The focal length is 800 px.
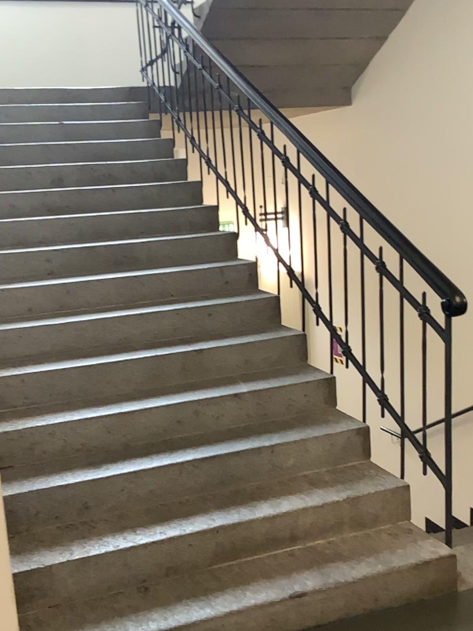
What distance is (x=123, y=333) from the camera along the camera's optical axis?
152 inches

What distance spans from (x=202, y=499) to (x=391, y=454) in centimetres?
87

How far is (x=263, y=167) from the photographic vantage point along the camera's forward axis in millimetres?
4481

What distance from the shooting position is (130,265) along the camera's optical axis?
4.36 meters

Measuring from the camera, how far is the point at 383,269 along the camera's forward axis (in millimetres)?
3341

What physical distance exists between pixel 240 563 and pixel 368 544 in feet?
1.66

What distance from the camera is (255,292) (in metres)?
4.33

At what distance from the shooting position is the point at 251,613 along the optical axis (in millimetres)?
2621

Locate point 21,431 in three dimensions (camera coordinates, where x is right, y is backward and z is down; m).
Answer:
(-0.88, -3.27, 0.47)

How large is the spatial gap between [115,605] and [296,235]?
2102 millimetres

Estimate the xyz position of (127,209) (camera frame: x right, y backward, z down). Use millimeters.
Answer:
(-655, -4824, -638)

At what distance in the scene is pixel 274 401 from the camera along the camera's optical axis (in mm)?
3570

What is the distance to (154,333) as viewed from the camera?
3.88 metres

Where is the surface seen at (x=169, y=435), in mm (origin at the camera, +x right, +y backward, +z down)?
(-281, -3324, 499)

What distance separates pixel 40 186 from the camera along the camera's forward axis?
489cm

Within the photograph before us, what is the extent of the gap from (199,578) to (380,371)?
1193 millimetres

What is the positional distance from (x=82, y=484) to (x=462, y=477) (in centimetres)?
169
